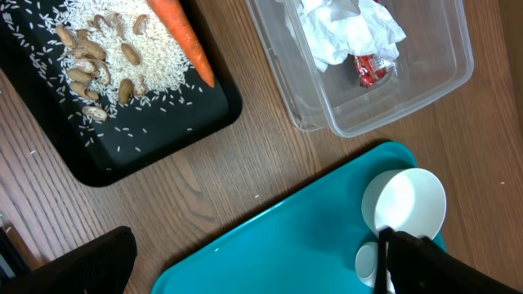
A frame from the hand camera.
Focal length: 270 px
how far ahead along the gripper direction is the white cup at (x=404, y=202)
approx. 25.7cm
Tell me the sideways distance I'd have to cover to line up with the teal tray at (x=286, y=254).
right: 3.5cm
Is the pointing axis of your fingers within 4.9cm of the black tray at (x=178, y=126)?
no
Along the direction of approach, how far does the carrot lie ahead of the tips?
approx. 23.5cm
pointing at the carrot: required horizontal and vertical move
left: 8.7cm, up: 6.7cm
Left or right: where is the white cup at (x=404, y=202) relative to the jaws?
right
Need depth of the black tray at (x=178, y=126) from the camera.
approx. 31.7cm
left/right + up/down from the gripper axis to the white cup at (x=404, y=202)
right: 21.9cm, down: 18.3cm
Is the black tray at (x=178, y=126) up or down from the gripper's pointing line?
down
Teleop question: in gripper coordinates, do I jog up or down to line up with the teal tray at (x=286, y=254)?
down
